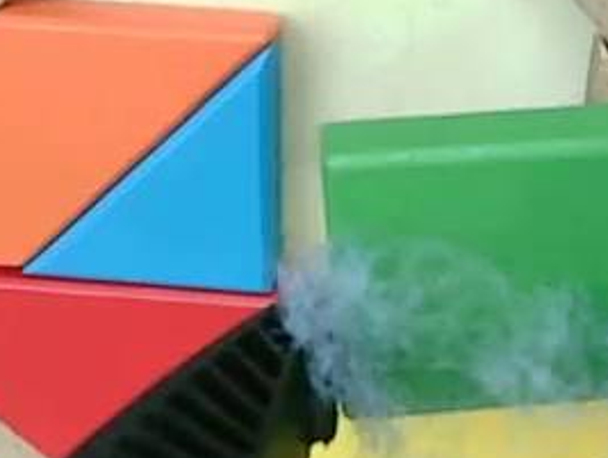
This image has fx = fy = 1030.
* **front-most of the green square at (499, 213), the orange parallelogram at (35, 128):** The green square
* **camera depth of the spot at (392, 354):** 10.9 cm
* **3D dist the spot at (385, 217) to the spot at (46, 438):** 7.7 cm
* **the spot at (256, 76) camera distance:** 12.4 cm
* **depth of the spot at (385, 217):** 10.1 cm
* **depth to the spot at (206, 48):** 12.3 cm
